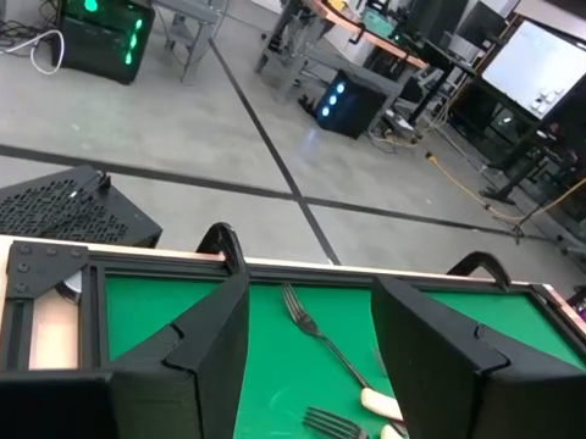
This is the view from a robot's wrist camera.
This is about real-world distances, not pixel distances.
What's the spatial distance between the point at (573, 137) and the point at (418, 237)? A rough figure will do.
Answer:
About 2.0 meters.
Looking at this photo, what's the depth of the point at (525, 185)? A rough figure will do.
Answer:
About 4.4 meters.
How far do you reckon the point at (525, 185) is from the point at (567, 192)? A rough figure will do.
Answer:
About 0.7 meters.
